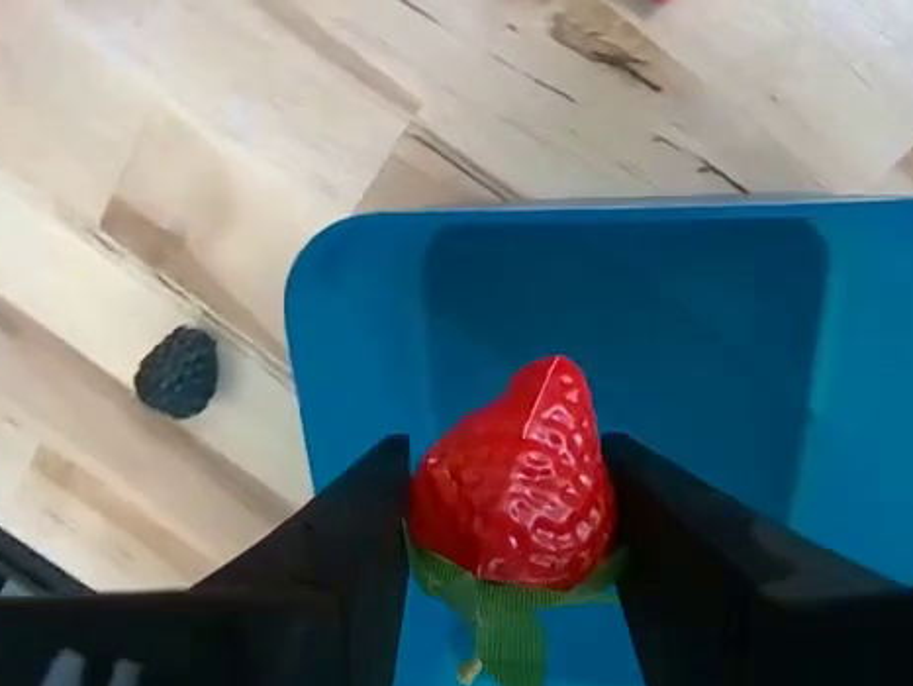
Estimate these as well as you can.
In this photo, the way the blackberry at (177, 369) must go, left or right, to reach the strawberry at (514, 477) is right.
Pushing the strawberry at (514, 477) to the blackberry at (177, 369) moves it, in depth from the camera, farther
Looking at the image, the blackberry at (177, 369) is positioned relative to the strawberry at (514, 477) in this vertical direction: up.
